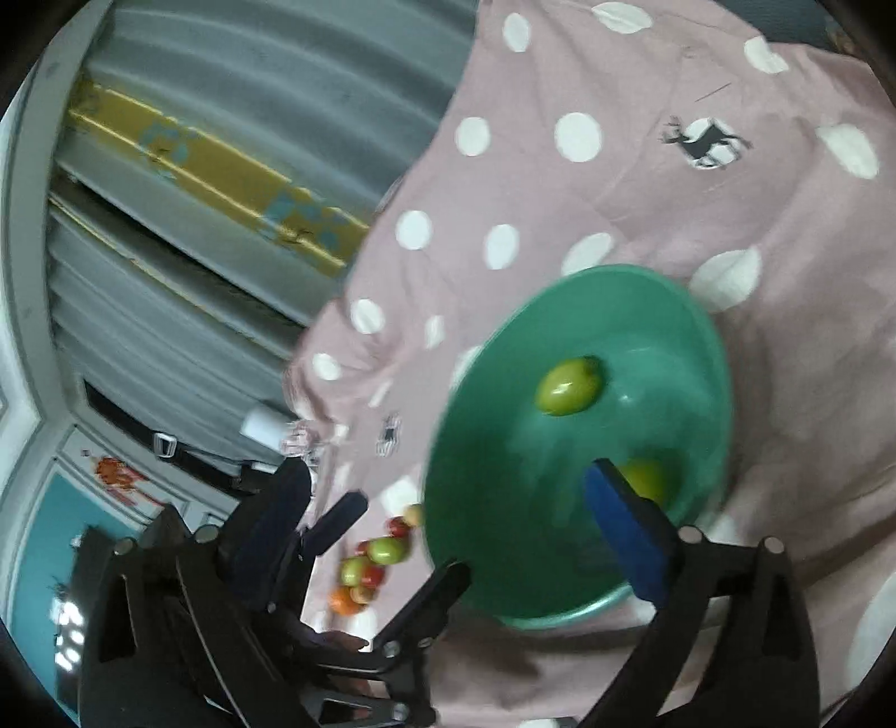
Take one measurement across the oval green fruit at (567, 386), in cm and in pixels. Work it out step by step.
Actual size: about 4.0 cm
Opposite edges: (562, 361), (573, 413)
Apparent size = sqrt((573 - 562)^2 + (413 - 361)^2) = 53 px
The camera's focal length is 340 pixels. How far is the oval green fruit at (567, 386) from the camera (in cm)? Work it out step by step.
Depth = focal length * actual size / apparent size = 340 * 4.0 / 53 = 25.7 cm
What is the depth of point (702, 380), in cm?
16.0
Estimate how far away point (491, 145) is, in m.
0.444
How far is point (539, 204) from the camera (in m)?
0.431
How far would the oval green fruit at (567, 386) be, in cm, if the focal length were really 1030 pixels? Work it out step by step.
Depth = focal length * actual size / apparent size = 1030 * 4.0 / 53 = 77.7 cm
